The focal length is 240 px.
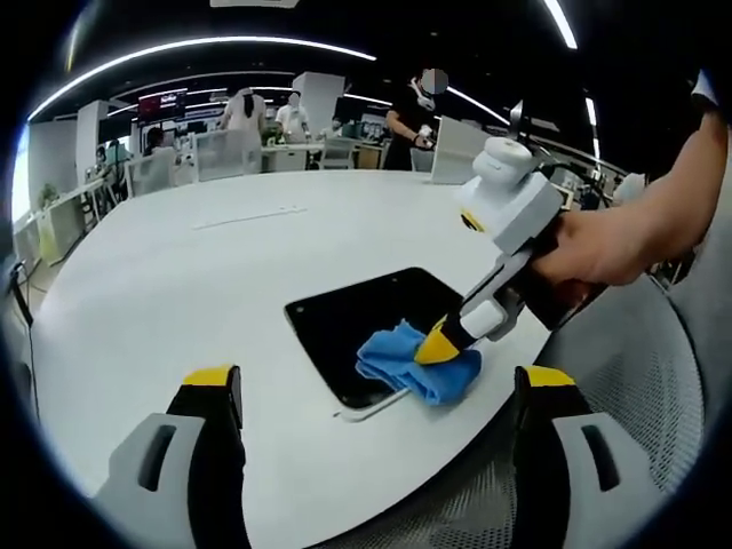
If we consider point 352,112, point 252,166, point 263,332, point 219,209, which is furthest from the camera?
point 352,112

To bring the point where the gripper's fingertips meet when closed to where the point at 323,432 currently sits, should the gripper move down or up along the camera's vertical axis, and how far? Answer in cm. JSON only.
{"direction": "down", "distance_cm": 8.2}

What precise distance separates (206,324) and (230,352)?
6.3 centimetres

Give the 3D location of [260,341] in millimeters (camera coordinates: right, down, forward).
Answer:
(-128, 73, 240)

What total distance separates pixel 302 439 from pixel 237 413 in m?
0.114

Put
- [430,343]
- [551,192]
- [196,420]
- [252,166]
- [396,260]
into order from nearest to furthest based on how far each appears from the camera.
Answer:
[196,420] < [551,192] < [430,343] < [396,260] < [252,166]

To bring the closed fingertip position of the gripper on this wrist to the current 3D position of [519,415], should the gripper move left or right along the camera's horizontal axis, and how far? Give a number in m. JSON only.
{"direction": "right", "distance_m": 0.059}

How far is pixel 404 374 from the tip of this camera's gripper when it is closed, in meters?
0.099

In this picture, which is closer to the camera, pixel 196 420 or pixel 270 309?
pixel 196 420

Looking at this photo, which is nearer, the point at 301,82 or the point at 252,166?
the point at 252,166

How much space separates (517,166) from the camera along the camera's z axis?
0.438ft

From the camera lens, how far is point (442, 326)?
0.195 metres

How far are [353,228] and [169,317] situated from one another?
1.358 feet

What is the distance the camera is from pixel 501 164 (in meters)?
0.137

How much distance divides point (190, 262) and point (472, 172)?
146.6 centimetres

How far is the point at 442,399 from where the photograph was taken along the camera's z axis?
0.184 metres

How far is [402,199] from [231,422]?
82.9 centimetres

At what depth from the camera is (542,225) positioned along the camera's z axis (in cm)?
13.9

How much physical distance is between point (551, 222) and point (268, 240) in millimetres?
458

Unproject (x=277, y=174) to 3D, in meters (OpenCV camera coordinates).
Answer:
(-0.468, -0.481, 1.018)

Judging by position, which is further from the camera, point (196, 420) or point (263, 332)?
point (263, 332)

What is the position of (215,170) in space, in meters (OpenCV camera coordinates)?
(-1.244, -0.811, 1.453)

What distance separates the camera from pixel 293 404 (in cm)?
18.7

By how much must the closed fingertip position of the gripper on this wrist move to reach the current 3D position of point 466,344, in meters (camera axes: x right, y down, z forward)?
(0.076, 0.006, 0.058)

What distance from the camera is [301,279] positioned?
0.347m

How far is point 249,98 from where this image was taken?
1.544 m

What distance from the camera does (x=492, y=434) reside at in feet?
0.573
